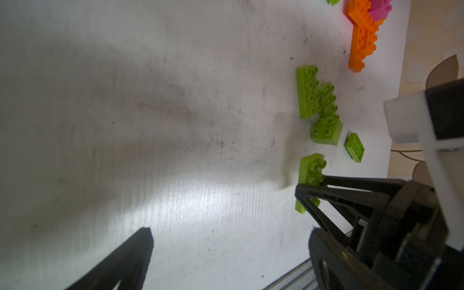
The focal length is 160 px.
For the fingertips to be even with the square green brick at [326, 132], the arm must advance 15.0 centimeters.
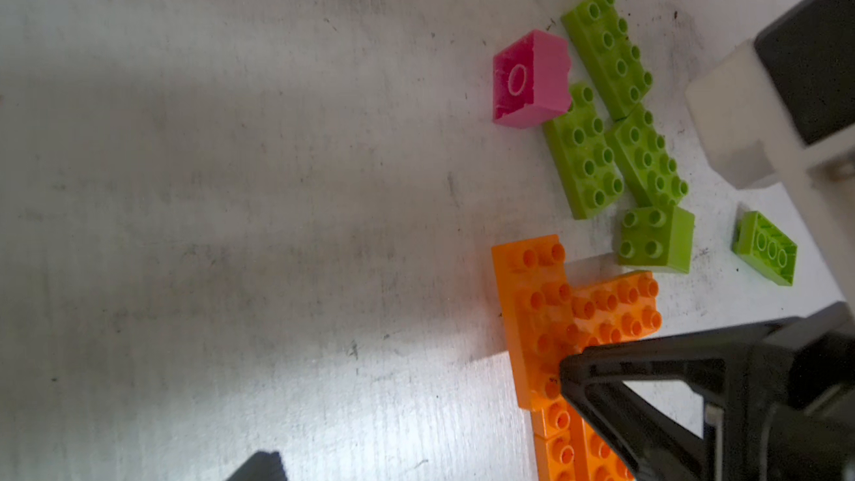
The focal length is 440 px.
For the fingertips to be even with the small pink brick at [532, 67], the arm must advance 13.7 centimeters.
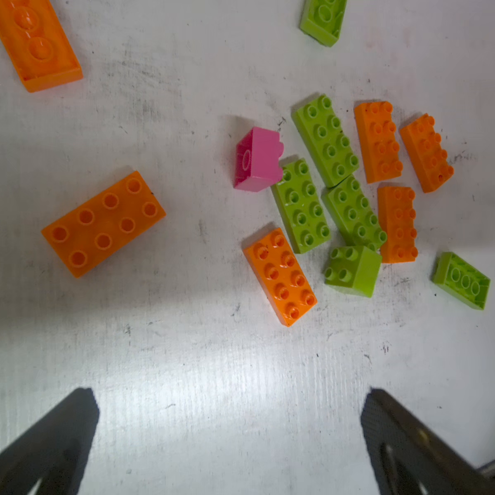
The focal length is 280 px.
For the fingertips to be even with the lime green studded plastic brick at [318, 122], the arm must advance 17.3 centimeters.
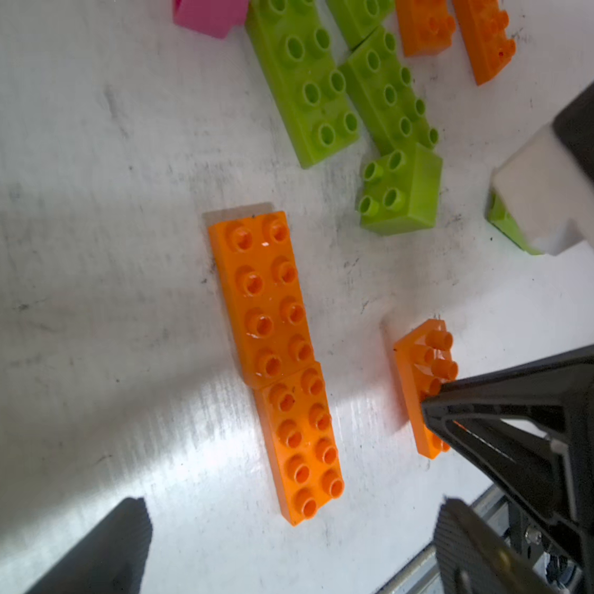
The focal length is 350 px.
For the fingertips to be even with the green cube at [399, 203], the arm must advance 9.8 centimeters.
